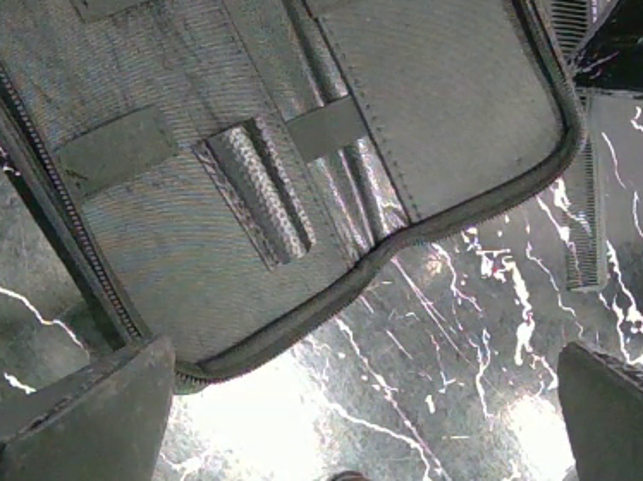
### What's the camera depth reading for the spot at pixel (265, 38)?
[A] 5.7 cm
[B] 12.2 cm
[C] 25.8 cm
[C] 25.8 cm

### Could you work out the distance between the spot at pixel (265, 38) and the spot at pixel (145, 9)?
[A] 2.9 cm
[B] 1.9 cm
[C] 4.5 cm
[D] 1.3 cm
[C] 4.5 cm

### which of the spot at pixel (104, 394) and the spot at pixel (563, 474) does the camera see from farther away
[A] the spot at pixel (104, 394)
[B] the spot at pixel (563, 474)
[B] the spot at pixel (563, 474)

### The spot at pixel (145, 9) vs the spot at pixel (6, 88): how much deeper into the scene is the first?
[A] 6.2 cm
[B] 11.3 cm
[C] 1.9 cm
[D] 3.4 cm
[D] 3.4 cm

